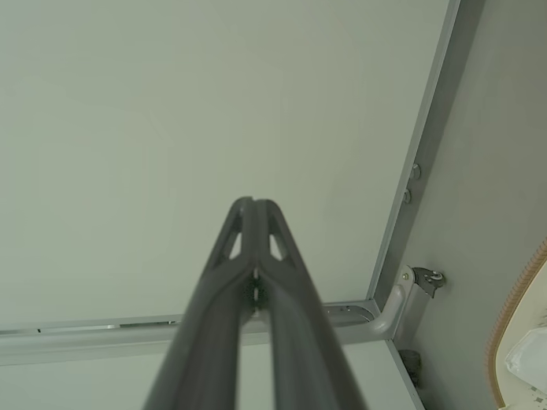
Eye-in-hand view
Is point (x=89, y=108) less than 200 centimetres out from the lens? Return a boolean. true
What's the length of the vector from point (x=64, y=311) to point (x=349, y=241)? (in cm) ~70.3 centimetres
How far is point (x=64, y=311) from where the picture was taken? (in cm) ~91.2 centimetres
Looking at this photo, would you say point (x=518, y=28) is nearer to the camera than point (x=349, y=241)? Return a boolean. true
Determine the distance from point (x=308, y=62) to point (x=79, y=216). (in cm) ~54.0 centimetres
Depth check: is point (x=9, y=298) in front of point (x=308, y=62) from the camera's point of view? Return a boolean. false
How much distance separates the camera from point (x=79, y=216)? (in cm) ~75.7 centimetres
